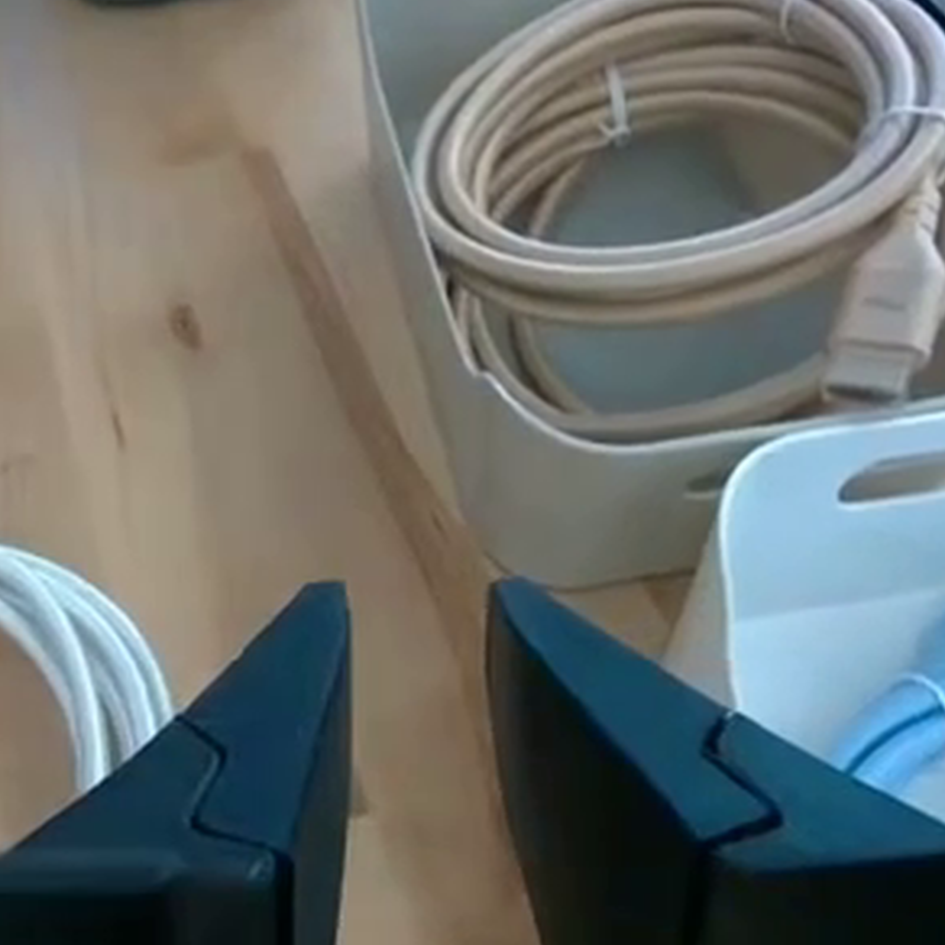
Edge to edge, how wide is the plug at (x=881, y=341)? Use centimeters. Somewhere near 1.9 cm.
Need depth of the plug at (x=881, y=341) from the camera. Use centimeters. Somewhere near 21.0 cm.
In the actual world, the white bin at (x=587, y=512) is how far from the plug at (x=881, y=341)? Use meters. Somewhere around 0.069 m.
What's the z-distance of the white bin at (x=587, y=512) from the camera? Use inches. The camera is 9.3 in from the white bin at (x=587, y=512).
